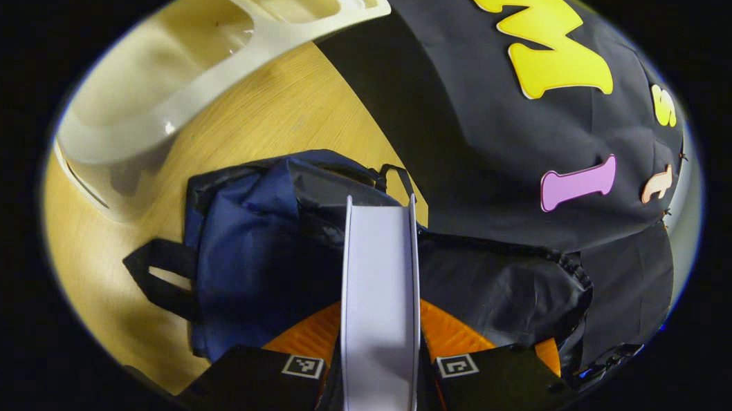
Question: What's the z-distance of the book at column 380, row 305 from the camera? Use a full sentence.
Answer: The distance from the camera to the book at column 380, row 305 is 3.9 in.

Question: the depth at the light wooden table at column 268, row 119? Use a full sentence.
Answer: The depth of the light wooden table at column 268, row 119 is 9.5 in.

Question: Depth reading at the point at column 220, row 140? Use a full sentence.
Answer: The camera sees the point at column 220, row 140 at a depth of 7.4 in.

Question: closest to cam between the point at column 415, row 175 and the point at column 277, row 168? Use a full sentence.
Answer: Weighing the point at column 415, row 175 against the point at column 277, row 168 for camera distance, the nearer is the point at column 277, row 168.

